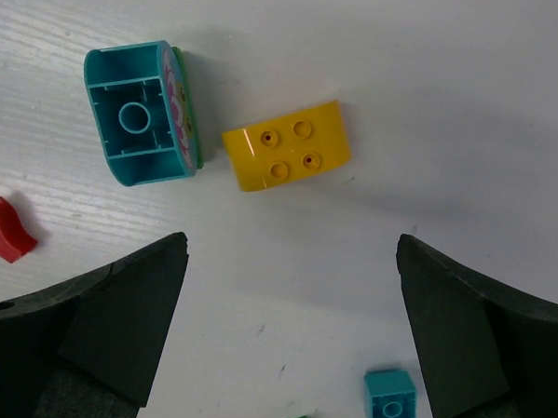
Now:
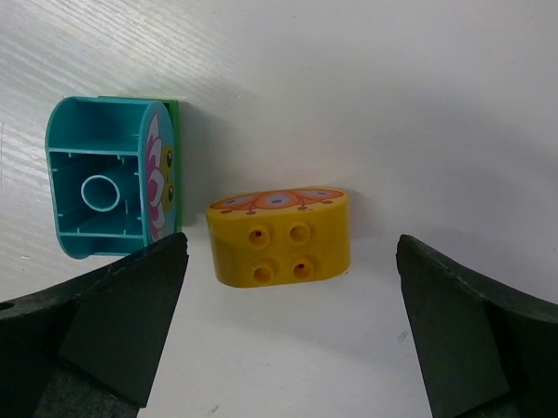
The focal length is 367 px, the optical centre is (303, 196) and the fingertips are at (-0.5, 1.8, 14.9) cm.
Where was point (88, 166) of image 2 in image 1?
[121, 101]
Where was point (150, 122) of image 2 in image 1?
[163, 54]
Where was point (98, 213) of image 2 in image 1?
[135, 136]
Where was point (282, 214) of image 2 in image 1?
[285, 116]
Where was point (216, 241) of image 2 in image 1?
[234, 153]
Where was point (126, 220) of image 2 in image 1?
[158, 142]
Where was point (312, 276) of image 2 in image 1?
[320, 167]
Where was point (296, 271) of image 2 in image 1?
[306, 164]
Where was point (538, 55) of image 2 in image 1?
out of view
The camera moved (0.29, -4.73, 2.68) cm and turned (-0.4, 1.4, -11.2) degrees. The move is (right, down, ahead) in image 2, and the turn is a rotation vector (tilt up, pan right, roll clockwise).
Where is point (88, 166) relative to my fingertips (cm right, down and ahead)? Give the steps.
Match in image 1: (121, 101)
Lens distortion: small
Without the rotation = (121, 101) rotated by (0.4, -1.4, 11.2) degrees = (132, 62)
Parallax in y = 62 - 166 = -104 px
Pixels from centre = 62 - 196 = -134 px
Depth = (focal length × move down - pixels from centre × move ahead) / parallax = (367 × (-4.73) - (-134) × 2.68) / (-104) = (-1735.91 - (-359.12)) / (-104) = -1376.79 / (-104) = 13.2 cm
Right of the camera = (x - centre x) × depth / focal length = (88 - 303) × 13.2 / 367 = -7.7 cm
Down from the camera = (y - centre y) × depth / focal length = (166 - 196) × 13.2 / 367 = -1.1 cm
From the fingertips = (right, down, depth) - fingertips = (-7.7, -1.1, 13.2) - (-0.5, 1.8, 14.9) = (-7.2, -2.9, -1.7) cm
Between the fingers? no
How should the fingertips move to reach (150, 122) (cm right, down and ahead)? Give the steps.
Match in image 1: (163, 54)
Lens distortion: small
Without the rotation = (163, 54) rotated by (0.4, -1.4, 11.2) degrees = (183, 24)
Parallax in y = 24 - 122 = -98 px
Pixels from centre = 24 - 196 = -172 px
Depth = (focal length × move down - pixels from centre × move ahead) / parallax = (367 × (-4.73) - (-172) × 2.68) / (-98) = (-1735.91 - (-460.96)) / (-98) = -1274.95 / (-98) = 13.0 cm
Right of the camera = (x - centre x) × depth / focal length = (150 - 303) × 13.0 / 367 = -5.4 cm
Down from the camera = (y - centre y) × depth / focal length = (122 - 196) × 13.0 / 367 = -2.6 cm
From the fingertips = (right, down, depth) - fingertips = (-5.4, -2.6, 13.0) - (-0.5, 1.8, 14.9) = (-4.9, -4.4, -1.9) cm
Between the fingers? no
